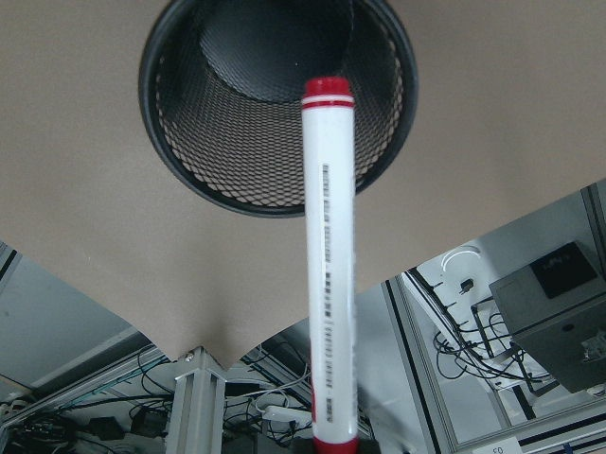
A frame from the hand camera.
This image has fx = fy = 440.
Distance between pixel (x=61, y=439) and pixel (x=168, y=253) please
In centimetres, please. They're about 205.9cm apart.
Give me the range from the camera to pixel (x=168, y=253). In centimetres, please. Roughly 32.3cm.
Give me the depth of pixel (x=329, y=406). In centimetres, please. It's about 13.0cm away.
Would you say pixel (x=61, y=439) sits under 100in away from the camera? yes
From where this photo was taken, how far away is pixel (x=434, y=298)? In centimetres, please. Close to 156.8cm.
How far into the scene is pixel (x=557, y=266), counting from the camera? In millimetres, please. Maybe 1430mm.
